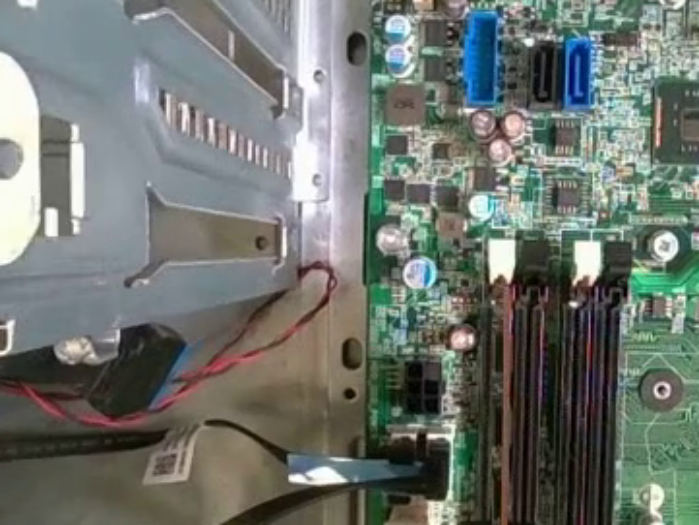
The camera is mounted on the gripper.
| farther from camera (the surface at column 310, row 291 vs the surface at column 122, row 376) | The surface at column 310, row 291. |
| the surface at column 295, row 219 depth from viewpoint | 21.1 cm. |
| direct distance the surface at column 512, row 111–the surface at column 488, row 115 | 0.6 cm. |
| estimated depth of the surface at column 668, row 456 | 19.8 cm. |
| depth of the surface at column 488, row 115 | 19.3 cm. |
